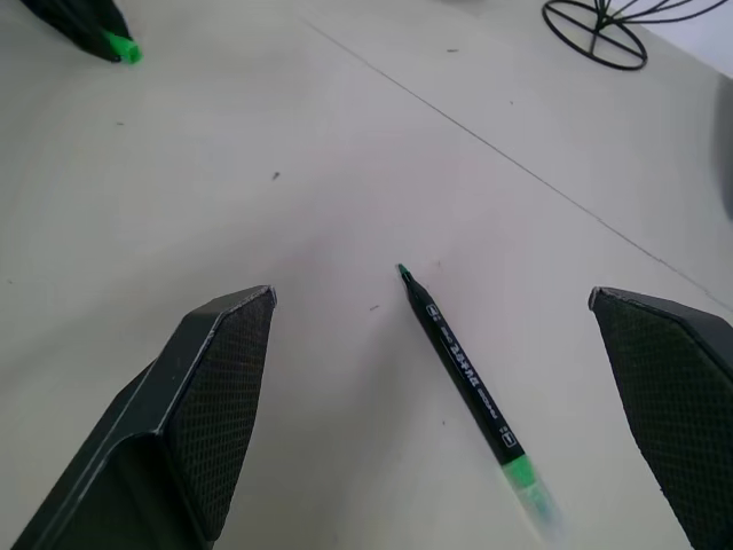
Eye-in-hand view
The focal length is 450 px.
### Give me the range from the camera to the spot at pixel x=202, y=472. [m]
0.064 m

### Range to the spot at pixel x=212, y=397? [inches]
2.7 in

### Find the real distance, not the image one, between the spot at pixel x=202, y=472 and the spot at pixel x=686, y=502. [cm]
7.4 cm

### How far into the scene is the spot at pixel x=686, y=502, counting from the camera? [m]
0.070 m

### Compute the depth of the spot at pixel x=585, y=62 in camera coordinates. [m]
0.449 m

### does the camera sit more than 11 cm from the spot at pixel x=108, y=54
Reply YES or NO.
YES

